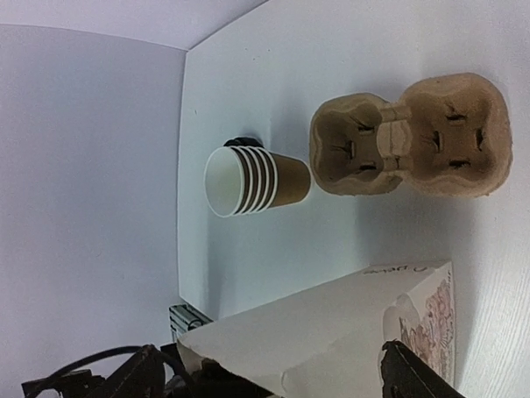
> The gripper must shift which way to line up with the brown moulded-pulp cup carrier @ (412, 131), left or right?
right
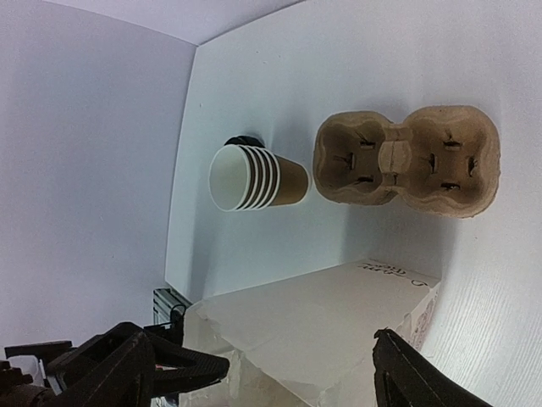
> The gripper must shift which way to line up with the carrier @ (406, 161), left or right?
right
